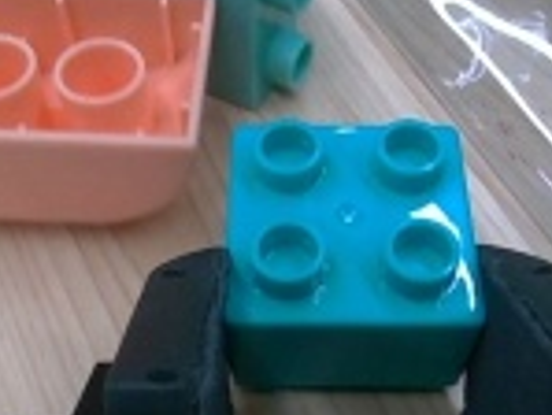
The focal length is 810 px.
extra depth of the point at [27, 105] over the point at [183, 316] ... 4.1 cm.
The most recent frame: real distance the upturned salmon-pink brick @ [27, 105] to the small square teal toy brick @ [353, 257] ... 5.8 cm.
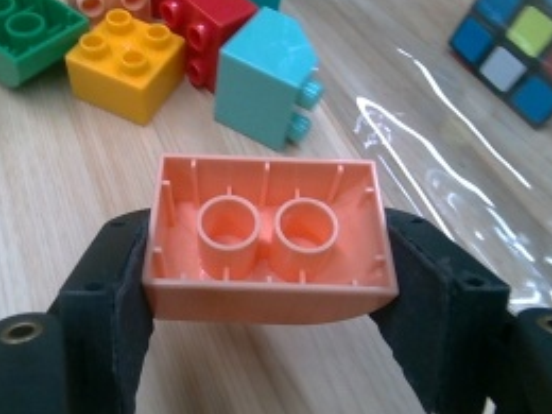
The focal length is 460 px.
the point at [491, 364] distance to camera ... 7.2 cm.
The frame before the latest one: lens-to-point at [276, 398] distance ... 11.1 cm.
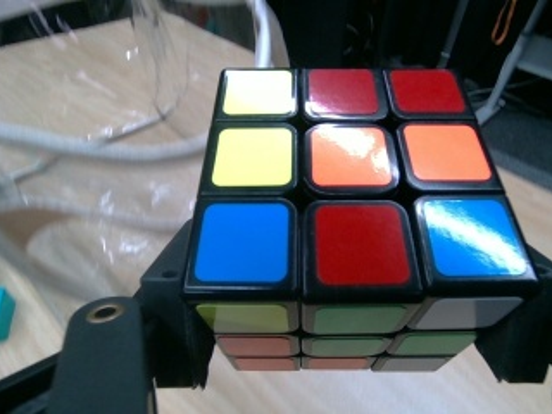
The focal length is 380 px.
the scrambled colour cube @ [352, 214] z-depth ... 6.7 cm.
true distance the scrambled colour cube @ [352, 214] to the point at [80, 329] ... 4.8 cm.
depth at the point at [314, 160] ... 7.5 cm.
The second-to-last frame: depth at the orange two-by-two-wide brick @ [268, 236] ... 8.7 cm.
